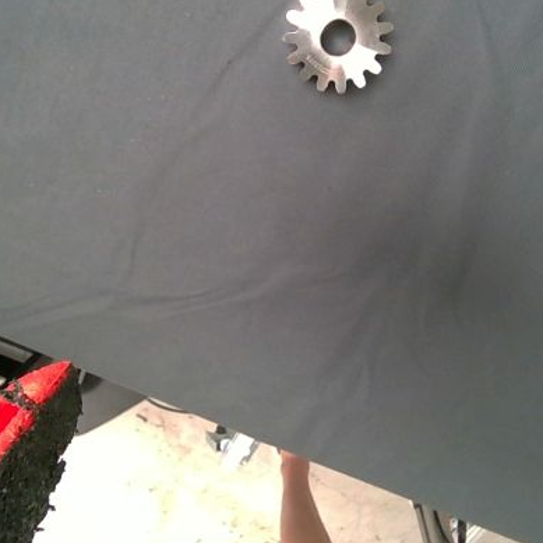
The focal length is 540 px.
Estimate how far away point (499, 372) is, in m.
0.36
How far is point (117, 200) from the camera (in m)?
0.32
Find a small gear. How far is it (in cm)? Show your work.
Pixel: (324, 9)
Endpoints: (303, 66), (371, 4)
Apparent span = sqrt((371 - 303)^2 + (66 - 4)^2) = 92 px
Actual span: about 4.5 cm
Distance = focal length * actual span / apparent span = 540 * 4.5 / 92 = 26.4 cm
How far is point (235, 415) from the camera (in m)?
0.38
